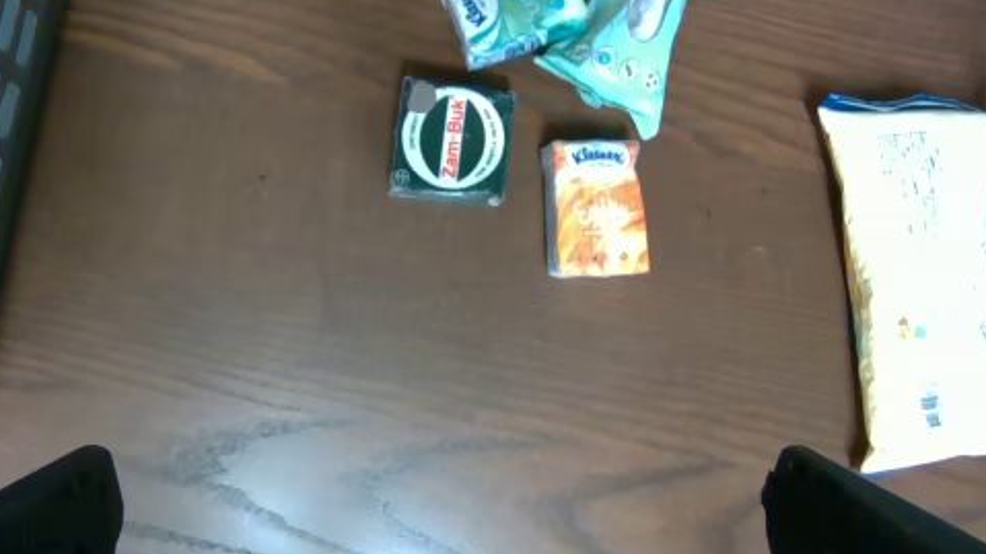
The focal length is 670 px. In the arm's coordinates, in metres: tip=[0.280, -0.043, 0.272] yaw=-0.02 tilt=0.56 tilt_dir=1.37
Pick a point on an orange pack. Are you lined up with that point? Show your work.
Orange pack: at (593, 194)
Going straight down, the gripper lands at: (378, 357)
Offset right in the picture ≈ 0.111 m
Offset up in the picture ≈ 0.089 m
Picture right, in the arm's axes = (cos(yaw), sin(yaw)) = (cos(-0.02), sin(-0.02)) = (1.000, -0.020)
Picture up, in the arm's axes = (-sin(yaw), cos(yaw)) = (0.020, 1.000)
Move = offset right × picture right + offset up × picture up = 0.111 × (1.000, -0.020) + 0.089 × (0.020, 1.000) = (0.113, 0.087) m
Target = tip + move = (0.280, -0.043) + (0.113, 0.087) = (0.393, 0.044) m
Distance to move = √(0.113² + 0.087²) = 0.143 m
Lined up (within 0.02 m)? 0.143 ≥ 0.02, so no
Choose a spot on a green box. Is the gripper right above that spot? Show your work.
Green box: at (458, 116)
Going straight down, the gripper lands at: (378, 357)
Offset right in the picture ≈ 0.039 m
Offset up in the picture ≈ 0.132 m
Picture right, in the arm's axes = (cos(yaw), sin(yaw)) = (cos(-0.02), sin(-0.02)) = (1.000, -0.020)
Picture up, in the arm's axes = (-sin(yaw), cos(yaw)) = (0.020, 1.000)
Move = offset right × picture right + offset up × picture up = 0.039 × (1.000, -0.020) + 0.132 × (0.020, 1.000) = (0.042, 0.131) m
Target = tip + move = (0.280, -0.043) + (0.042, 0.131) = (0.322, 0.088) m
Distance to move = √(0.042² + 0.131²) = 0.138 m
Lined up (within 0.02 m)? 0.138 ≥ 0.02, so no
